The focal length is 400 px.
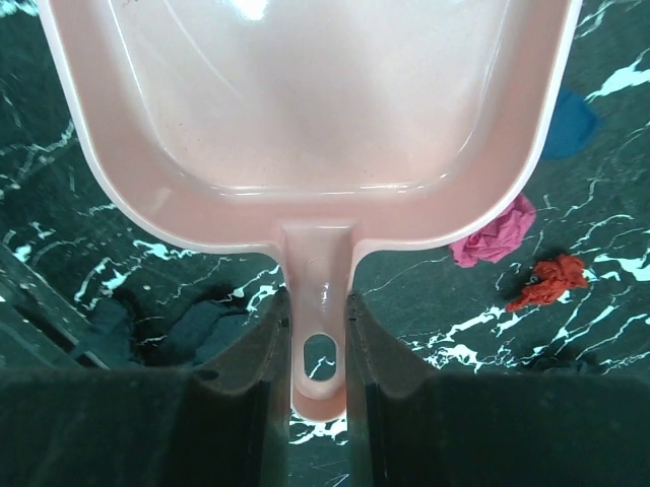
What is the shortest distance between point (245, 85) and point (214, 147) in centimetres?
2.4

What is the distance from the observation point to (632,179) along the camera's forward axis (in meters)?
0.24

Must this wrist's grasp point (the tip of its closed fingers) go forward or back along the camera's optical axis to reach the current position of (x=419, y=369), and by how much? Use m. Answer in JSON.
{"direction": "back", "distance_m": 0.072}

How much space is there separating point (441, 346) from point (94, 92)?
258 millimetres

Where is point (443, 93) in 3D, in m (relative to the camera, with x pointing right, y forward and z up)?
(0.042, 0.140, 0.054)

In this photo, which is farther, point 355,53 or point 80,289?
point 80,289

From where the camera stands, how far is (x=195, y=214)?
14.0 centimetres

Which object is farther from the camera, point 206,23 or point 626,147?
point 626,147

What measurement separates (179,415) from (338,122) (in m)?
0.13

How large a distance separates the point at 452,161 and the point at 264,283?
15.3 cm

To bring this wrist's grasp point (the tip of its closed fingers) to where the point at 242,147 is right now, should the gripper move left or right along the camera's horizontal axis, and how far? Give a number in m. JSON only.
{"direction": "left", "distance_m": 0.029}

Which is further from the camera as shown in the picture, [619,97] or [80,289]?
[80,289]

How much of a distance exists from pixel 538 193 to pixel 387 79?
149 millimetres

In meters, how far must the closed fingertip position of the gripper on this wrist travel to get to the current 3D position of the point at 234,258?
0.12

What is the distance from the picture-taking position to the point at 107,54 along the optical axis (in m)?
0.12

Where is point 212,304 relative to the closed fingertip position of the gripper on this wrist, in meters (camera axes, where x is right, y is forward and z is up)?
(-0.073, 0.113, -0.018)

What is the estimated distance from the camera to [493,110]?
13.9cm

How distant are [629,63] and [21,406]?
27.8 cm

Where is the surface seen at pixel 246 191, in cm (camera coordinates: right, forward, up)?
(-3.0, 15.3, 2.2)

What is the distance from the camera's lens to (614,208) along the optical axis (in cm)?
24.4

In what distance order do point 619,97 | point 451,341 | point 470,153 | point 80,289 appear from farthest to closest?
point 451,341 > point 80,289 > point 619,97 > point 470,153

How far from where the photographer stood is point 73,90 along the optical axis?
110 millimetres

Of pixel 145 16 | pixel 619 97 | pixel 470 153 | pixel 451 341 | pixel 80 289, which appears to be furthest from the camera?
pixel 451 341

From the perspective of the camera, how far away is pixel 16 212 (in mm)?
235

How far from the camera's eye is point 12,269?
0.827ft

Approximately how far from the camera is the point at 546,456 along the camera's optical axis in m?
0.03

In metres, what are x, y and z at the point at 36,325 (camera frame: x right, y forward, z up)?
(-0.200, 0.272, -0.054)
